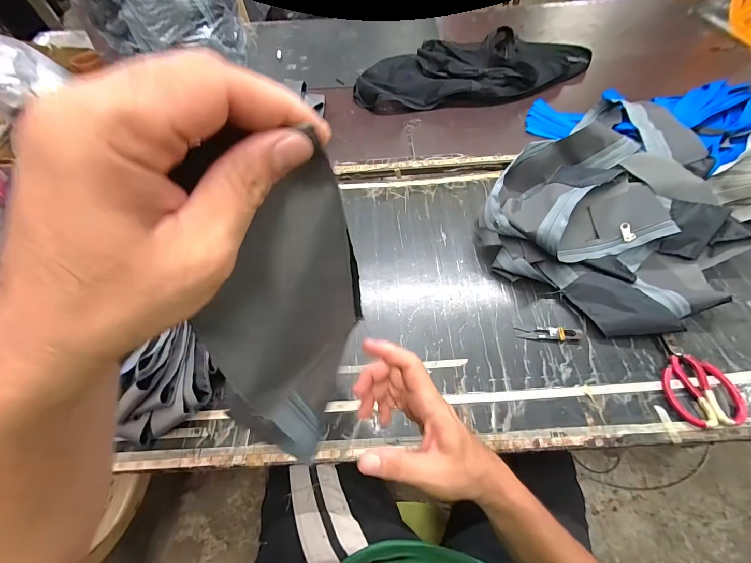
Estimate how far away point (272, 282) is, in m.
0.206
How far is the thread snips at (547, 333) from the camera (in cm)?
55.4
